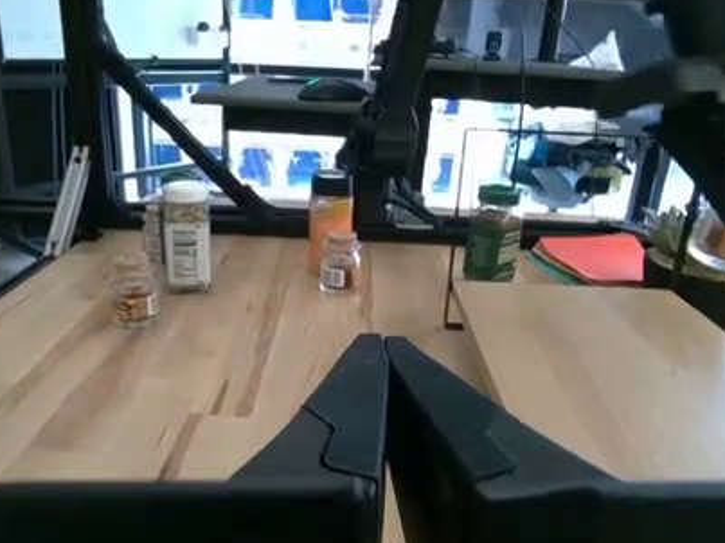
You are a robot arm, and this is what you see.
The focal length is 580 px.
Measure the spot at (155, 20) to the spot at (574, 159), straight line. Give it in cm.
217.6
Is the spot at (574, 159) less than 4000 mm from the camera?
yes
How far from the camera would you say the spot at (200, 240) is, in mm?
564
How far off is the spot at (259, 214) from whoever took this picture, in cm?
76.9
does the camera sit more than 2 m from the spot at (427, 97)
no
